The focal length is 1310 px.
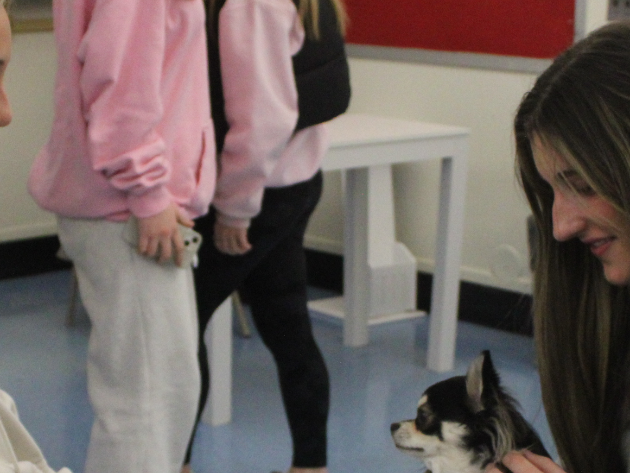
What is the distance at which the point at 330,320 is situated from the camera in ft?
15.7

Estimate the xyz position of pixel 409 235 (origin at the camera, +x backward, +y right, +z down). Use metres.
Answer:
(-4.93, 0.35, 0.00)

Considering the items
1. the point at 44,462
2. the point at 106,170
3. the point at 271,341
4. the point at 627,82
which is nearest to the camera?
the point at 627,82

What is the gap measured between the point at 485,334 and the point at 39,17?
2.11 m

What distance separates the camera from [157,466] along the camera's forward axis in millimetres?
2478

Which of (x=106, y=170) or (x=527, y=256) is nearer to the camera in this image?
(x=106, y=170)

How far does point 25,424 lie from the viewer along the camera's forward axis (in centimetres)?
369

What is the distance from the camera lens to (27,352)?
4.33 metres

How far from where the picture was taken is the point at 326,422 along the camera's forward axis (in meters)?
3.24

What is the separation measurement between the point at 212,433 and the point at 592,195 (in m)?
2.46

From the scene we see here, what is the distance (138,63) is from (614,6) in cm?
236

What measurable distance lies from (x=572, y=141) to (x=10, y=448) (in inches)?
29.3

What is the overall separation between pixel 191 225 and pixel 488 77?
2351 mm

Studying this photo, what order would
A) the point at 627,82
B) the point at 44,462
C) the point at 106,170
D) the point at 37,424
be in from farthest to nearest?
the point at 37,424 > the point at 106,170 > the point at 44,462 > the point at 627,82

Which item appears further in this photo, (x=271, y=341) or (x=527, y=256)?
(x=527, y=256)

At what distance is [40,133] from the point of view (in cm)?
523

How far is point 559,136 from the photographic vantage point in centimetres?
130

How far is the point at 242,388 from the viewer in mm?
4052

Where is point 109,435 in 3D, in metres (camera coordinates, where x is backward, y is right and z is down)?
(-2.44, -0.39, 0.37)

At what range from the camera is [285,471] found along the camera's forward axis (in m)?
3.32

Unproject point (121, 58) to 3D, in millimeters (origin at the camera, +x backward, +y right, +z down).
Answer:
(-2245, -331, -304)

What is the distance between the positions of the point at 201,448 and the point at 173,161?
129cm
